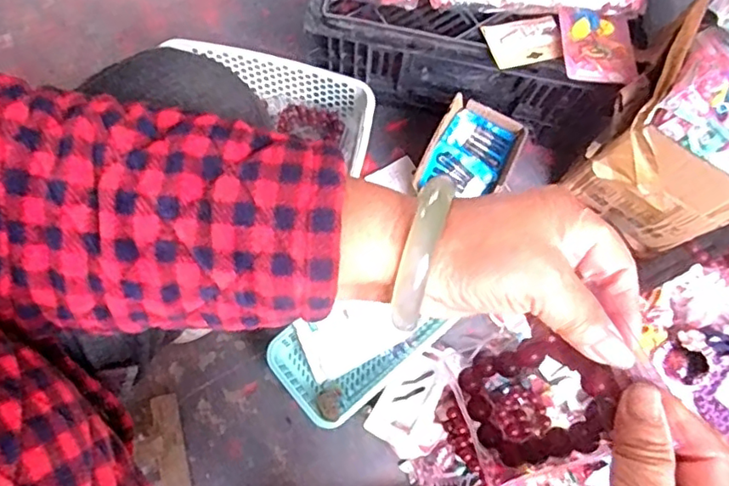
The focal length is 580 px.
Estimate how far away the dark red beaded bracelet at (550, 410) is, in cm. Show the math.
Endpoints: (458, 385), (623, 385)
True size: about 8.3 cm
Size in pixels = 623 - 458 = 165 px
Distance = focal length * true size / size in pixels = 580 * 8.3 / 165 = 29.2 cm
